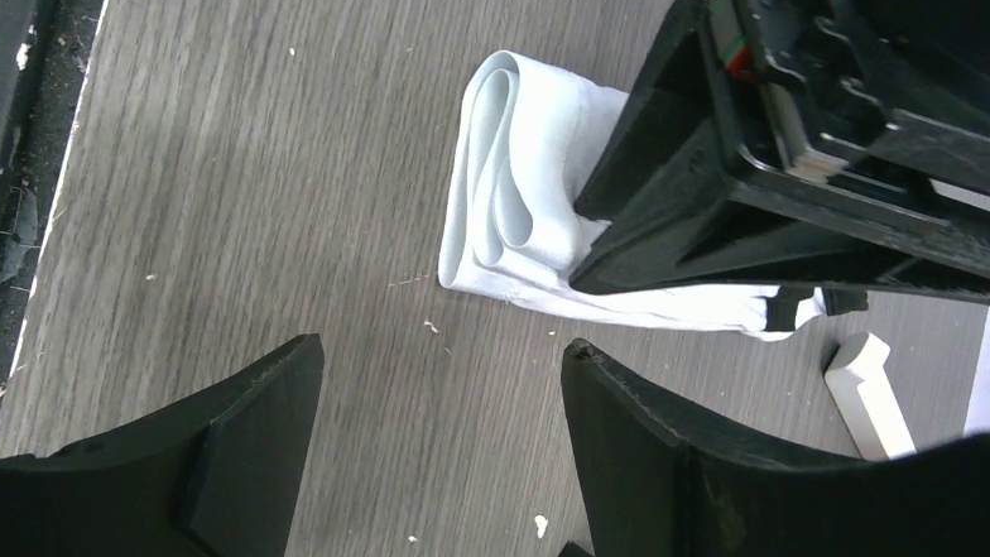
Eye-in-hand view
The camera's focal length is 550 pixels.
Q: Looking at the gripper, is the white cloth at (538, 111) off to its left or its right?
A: right
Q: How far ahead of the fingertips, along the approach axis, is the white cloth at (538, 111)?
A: 7.4 centimeters
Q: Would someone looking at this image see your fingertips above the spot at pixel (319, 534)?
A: yes
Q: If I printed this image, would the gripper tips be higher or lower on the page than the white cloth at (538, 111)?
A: lower
